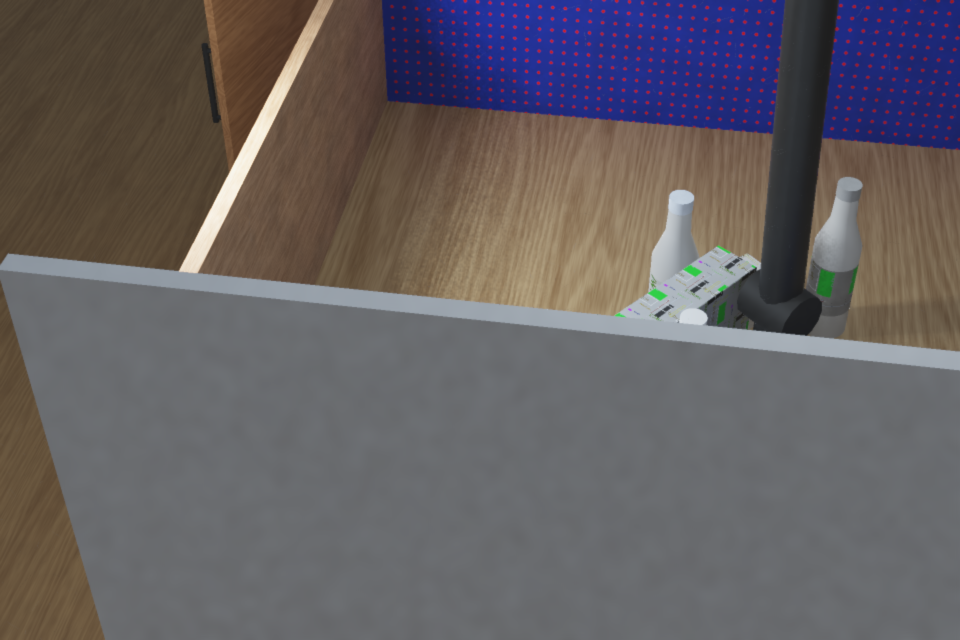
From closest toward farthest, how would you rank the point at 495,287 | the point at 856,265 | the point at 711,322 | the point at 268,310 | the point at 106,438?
the point at 268,310 → the point at 106,438 → the point at 711,322 → the point at 856,265 → the point at 495,287

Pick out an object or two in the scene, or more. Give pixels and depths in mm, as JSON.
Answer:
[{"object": "bottle", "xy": [836, 260], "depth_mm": 1828}]

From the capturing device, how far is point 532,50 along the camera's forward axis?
7.406 ft

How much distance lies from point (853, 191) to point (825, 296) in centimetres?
15.9

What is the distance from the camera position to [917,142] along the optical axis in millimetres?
2250

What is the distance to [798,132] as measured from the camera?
1480 mm

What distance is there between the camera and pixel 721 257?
5.728 ft

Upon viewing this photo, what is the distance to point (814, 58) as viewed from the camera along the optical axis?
1418 millimetres

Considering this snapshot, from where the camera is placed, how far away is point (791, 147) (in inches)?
58.85

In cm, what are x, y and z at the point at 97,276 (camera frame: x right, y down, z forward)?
(-29.2, -3.3, 110.0)

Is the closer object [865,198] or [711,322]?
[711,322]

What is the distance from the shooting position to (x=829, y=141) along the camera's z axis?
226.7cm

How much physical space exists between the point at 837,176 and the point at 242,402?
1302mm

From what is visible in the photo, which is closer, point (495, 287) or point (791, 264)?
point (791, 264)

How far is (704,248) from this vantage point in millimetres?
2064

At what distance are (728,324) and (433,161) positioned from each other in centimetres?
65.9

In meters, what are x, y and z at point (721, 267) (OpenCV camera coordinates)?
(0.290, -0.063, 1.731)

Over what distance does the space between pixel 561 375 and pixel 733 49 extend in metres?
1.249
